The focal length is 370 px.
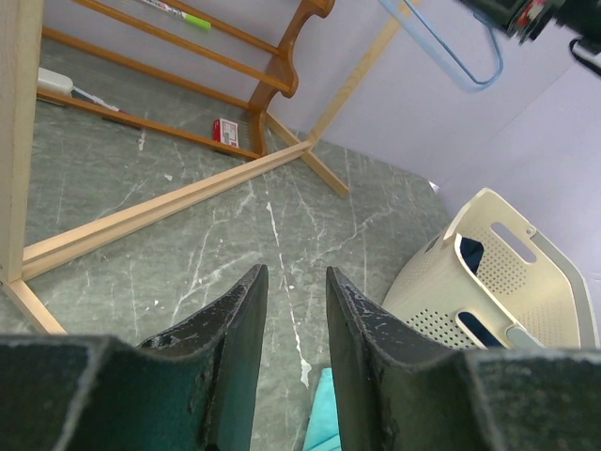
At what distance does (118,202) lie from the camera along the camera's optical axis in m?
0.502

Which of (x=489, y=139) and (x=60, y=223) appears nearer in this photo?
(x=60, y=223)

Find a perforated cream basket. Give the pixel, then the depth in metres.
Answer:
(507, 272), 0.792 metres

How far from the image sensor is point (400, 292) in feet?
1.950

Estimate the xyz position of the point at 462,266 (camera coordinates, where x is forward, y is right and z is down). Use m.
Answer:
(0.479, 0.213, 0.050)

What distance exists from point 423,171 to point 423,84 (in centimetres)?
30.7

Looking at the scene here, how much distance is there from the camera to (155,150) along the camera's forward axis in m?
0.601

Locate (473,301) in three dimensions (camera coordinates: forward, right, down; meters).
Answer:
(0.483, 0.230, 0.097)

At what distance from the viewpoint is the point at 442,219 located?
1.009 meters

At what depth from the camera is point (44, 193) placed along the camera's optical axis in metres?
0.453

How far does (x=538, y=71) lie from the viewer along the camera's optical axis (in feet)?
2.921

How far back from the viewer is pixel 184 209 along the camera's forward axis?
21.83 inches

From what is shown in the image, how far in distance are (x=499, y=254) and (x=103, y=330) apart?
75.8 centimetres

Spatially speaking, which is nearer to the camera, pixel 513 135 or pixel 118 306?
pixel 118 306

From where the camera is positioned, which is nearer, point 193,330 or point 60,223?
point 193,330

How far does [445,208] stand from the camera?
1122 mm

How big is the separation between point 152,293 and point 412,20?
714mm

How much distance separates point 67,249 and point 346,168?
0.646 m
